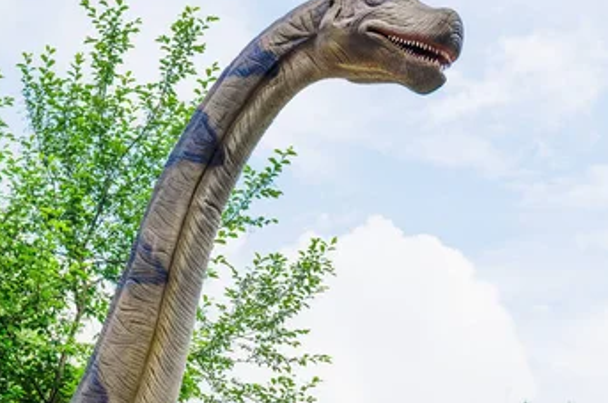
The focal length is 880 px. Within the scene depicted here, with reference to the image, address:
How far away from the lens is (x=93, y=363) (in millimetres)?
2519

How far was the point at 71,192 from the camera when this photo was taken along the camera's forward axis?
8.24m

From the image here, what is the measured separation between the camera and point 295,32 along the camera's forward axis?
2.77 meters

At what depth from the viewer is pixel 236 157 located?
2.69 m

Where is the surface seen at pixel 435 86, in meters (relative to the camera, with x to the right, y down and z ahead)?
(0.40, -0.35, 2.71)

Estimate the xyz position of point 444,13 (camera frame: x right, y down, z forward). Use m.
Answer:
(0.42, -0.57, 2.67)

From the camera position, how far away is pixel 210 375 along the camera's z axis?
362 inches

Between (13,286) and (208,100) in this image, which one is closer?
(208,100)

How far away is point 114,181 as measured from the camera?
8.99 metres

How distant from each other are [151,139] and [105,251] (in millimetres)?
1413

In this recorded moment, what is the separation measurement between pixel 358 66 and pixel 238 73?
0.38 metres

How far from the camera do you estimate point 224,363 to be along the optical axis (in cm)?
922

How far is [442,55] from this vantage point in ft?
8.81

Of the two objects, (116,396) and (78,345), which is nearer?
(116,396)

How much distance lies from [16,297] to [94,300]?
0.81 metres

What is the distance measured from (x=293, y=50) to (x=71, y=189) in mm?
5939

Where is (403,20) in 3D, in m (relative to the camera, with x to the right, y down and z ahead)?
(0.30, -0.55, 2.69)

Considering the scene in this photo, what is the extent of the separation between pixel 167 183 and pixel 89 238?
616cm

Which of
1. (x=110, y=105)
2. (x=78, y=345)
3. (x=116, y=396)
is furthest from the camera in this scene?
(x=110, y=105)

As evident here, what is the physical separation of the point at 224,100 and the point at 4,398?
19.1 feet

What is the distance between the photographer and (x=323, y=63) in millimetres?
2745

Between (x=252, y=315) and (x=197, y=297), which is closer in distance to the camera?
(x=197, y=297)

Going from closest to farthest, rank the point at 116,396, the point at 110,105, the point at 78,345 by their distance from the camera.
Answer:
1. the point at 116,396
2. the point at 78,345
3. the point at 110,105
